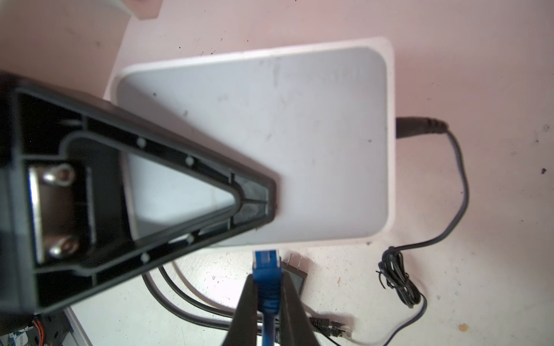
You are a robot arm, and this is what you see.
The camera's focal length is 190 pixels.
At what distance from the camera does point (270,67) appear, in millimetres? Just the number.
71
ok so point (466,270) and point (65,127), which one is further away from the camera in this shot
point (466,270)
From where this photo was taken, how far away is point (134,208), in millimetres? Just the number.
73
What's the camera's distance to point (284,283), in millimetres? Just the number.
83
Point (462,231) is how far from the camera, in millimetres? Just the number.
195
